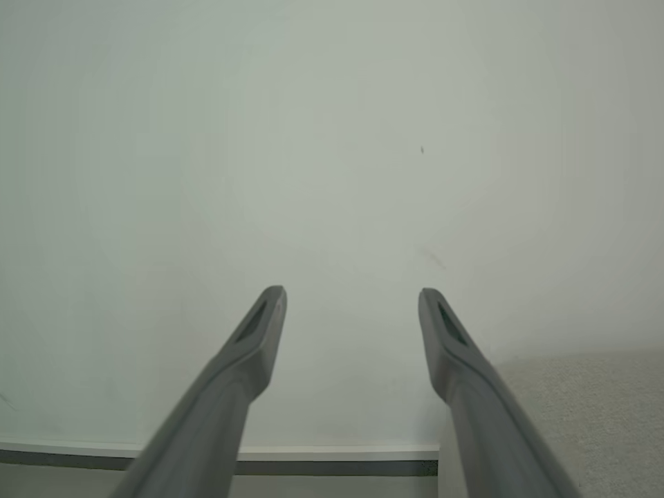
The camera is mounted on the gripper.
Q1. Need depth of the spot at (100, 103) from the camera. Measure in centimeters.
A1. 51.5 centimeters from the camera.

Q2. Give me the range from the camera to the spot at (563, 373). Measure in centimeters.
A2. About 34.3 centimeters.

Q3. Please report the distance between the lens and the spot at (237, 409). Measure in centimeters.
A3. It's 7.5 centimeters away.

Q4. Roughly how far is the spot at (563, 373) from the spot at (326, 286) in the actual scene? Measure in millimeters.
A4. Approximately 339 millimeters.

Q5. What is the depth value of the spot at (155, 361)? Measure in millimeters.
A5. 618 millimeters or so.

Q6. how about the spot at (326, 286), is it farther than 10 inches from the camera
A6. Yes.

